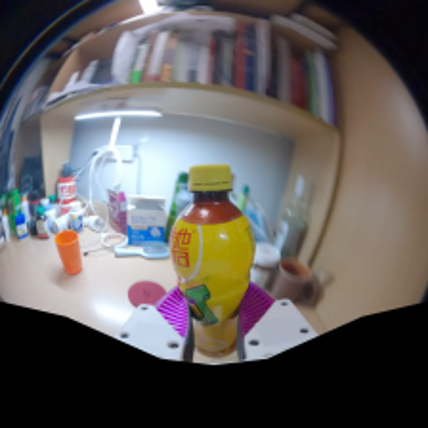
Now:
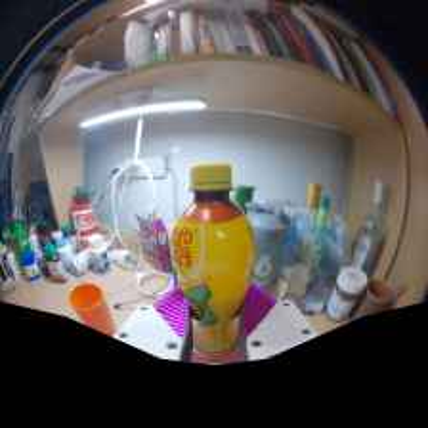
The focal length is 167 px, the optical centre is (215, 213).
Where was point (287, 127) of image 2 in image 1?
[236, 128]
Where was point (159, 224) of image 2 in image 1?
[121, 195]
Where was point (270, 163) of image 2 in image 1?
[216, 157]
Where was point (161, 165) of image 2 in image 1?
[130, 151]
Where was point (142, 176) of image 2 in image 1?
[115, 159]
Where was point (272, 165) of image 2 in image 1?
[218, 158]
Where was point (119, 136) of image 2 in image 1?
[101, 124]
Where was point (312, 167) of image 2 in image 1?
[254, 163]
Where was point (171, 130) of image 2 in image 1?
[142, 124]
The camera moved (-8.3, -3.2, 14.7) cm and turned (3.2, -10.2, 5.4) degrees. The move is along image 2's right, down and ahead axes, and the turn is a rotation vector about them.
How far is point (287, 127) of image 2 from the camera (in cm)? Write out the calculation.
Same point in image 1: (236, 128)
Lens distortion: too large to triangulate
Depth: about 49.9 cm
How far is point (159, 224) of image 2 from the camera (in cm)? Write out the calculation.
Same point in image 1: (121, 195)
Lens distortion: too large to triangulate
Depth: about 40.5 cm
